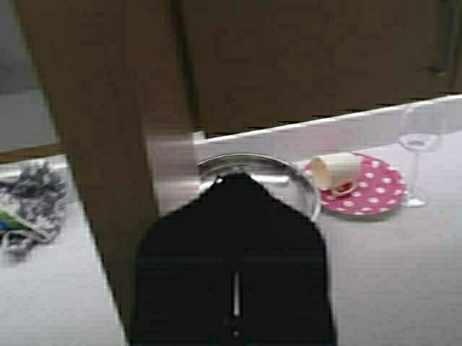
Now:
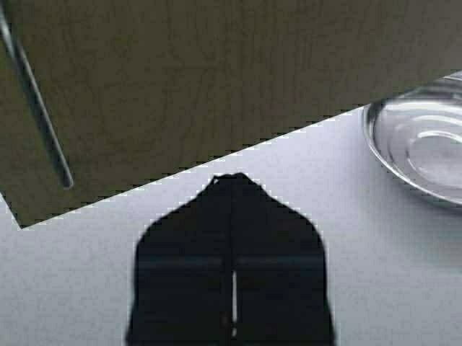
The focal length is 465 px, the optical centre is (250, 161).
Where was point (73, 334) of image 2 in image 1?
out of view
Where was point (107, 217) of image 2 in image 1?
out of view
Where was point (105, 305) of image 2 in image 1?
out of view
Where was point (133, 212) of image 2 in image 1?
out of view
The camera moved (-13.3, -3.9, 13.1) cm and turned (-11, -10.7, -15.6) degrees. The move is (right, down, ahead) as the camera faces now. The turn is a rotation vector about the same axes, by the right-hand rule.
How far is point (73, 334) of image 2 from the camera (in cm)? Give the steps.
In image 1: out of view, so can't triangulate
Depth ≈ 55.3 cm
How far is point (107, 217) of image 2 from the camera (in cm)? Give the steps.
In image 1: out of view, so can't triangulate
Depth ≈ 66.5 cm
